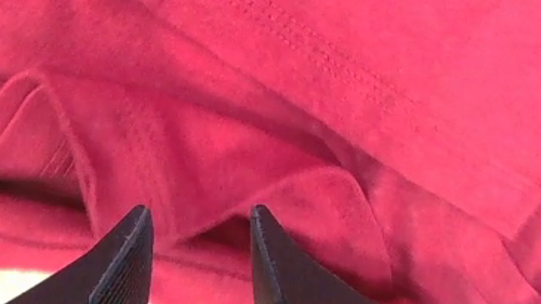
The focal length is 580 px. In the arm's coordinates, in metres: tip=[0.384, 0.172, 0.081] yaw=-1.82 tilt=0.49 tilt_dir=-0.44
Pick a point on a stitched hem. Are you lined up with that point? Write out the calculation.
Stitched hem: pixel (263, 5)
Where the gripper would land: (188, 146)
Error right in the image ≈ 0.026 m
Error up in the image ≈ 0.044 m
Image right, in the arm's axes = (cos(yaw), sin(yaw)) = (cos(-1.82), sin(-1.82)) = (-0.247, -0.969)
Image up, in the arm's axes = (-sin(yaw), cos(yaw)) = (0.969, -0.247)
Move = error right × image right + error up × image up = 0.026 × (-0.247, -0.969) + 0.044 × (0.969, -0.247) = (0.036, -0.036) m
Goal = tip + move = (0.384, 0.172) + (0.036, -0.036) = (0.420, 0.136) m
Length of the move = √(0.036² + (-0.036)²) = 0.051 m
Lined up (within 0.02 m)? 0.051 ≥ 0.02, so no
